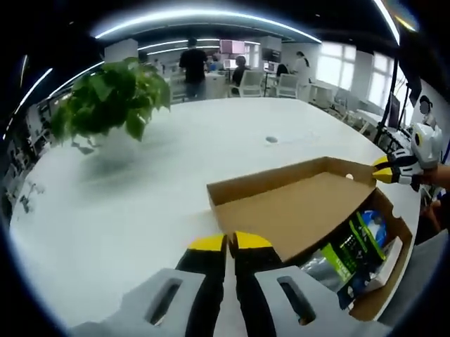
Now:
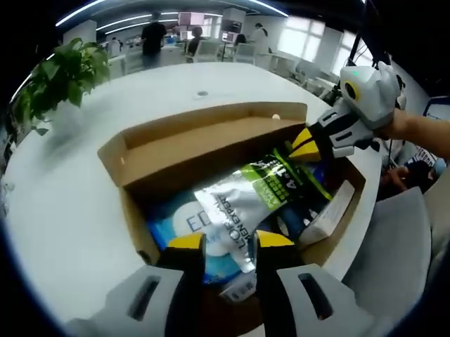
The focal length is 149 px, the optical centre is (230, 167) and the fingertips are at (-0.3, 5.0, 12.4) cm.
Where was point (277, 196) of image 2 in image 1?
[349, 269]
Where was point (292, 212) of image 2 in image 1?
[358, 278]
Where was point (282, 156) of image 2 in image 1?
[355, 227]
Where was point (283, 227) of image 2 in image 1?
[350, 292]
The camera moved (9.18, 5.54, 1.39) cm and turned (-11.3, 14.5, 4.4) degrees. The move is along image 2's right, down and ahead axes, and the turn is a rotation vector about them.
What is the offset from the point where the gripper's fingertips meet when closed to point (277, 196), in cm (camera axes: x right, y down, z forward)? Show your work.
Match in image 1: (349, 269)
Lens distortion: too large to triangulate
Depth by eye: about 17.2 cm
Right of the camera: about 5.7 cm
Down from the camera: about 3.5 cm
From the fingertips = (right, down, depth) - fingertips = (5.7, 3.5, 17.2) - (-0.3, 5.0, 12.4) = (6.0, -1.5, 4.8) cm
Between the fingers? no
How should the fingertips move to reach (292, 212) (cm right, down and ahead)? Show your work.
Match in image 1: (358, 278)
Lens distortion: too large to triangulate
Depth by eye: about 16.3 cm
Right of the camera: about 7.5 cm
Down from the camera: about 5.4 cm
From the fingertips = (right, down, depth) - fingertips = (7.5, 5.4, 16.3) - (-0.3, 5.0, 12.4) = (7.8, 0.4, 3.9) cm
Between the fingers? no
